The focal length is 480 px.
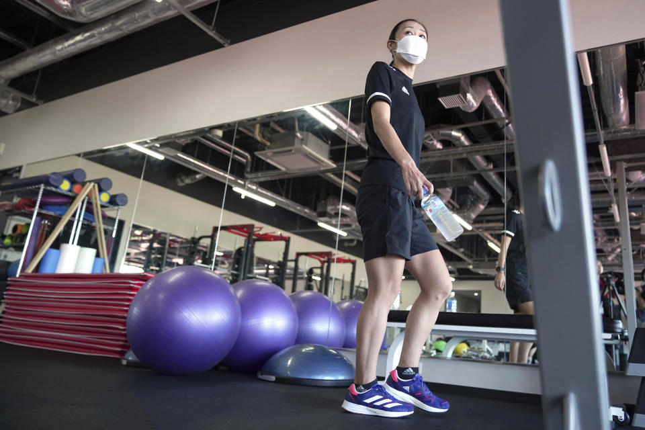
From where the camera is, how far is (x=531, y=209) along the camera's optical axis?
48 cm

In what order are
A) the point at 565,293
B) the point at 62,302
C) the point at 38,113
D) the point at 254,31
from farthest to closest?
the point at 38,113 > the point at 254,31 > the point at 62,302 > the point at 565,293

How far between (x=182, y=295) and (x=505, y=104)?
2.45 m

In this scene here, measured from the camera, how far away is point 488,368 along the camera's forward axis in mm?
2934

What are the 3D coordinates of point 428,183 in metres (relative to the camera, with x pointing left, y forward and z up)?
(-0.32, 1.43, 0.10)

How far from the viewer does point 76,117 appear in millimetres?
6527

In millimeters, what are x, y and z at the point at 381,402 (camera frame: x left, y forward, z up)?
(-207, 1665, -654)

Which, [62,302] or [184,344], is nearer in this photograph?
[184,344]

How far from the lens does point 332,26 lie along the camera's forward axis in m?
4.45

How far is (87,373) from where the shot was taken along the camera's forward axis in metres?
2.38

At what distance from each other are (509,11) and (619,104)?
3.16 m

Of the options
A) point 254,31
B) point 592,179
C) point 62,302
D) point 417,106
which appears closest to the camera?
point 417,106

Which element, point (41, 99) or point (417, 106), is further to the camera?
point (41, 99)

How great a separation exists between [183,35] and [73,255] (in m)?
2.88

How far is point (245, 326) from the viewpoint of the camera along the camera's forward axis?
9.52 ft

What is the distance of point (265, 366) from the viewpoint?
2785mm

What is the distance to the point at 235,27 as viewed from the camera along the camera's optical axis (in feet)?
17.4

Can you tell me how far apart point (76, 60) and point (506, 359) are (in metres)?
6.85

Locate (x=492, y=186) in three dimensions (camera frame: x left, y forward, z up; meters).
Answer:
(-1.26, 3.54, 0.21)

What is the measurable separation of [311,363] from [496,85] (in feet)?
7.59

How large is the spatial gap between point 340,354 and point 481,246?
1353 mm

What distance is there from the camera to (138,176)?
5.84 metres

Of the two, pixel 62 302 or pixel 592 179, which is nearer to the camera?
pixel 592 179
